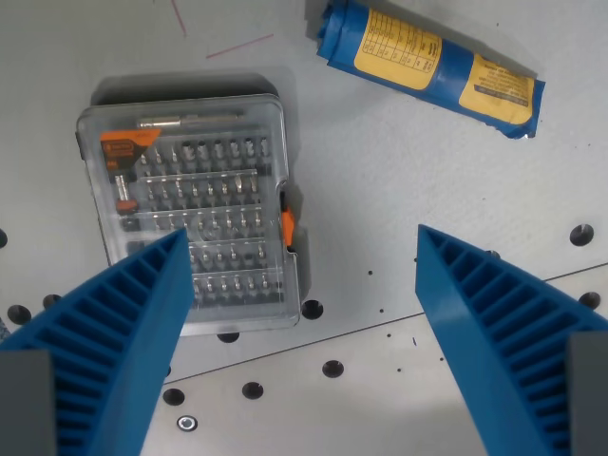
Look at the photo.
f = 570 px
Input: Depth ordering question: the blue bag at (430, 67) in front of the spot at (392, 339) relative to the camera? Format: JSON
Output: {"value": true}
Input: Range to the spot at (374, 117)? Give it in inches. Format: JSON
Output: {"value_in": 15.4}
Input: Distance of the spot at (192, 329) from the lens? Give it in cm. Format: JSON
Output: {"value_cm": 43.4}
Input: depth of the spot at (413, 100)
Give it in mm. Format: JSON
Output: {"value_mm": 386}
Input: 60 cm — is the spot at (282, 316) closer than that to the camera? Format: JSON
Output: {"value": true}
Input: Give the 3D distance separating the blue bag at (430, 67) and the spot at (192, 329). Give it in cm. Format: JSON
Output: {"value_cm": 25.1}
